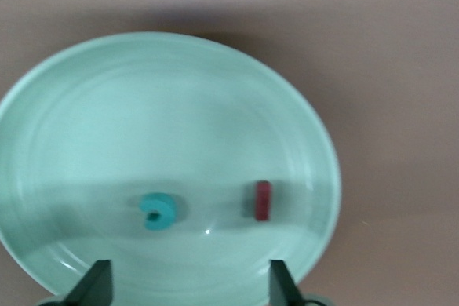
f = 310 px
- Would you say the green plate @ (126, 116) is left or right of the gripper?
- For the green plate @ (126, 116), it's left.
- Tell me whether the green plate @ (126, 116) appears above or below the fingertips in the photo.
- The green plate @ (126, 116) appears above the fingertips in the photo.
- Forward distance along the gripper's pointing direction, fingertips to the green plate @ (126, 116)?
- 6 mm along the approach axis.
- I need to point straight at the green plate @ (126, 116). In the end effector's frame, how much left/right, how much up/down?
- Move the gripper 35 mm left and 83 mm up.
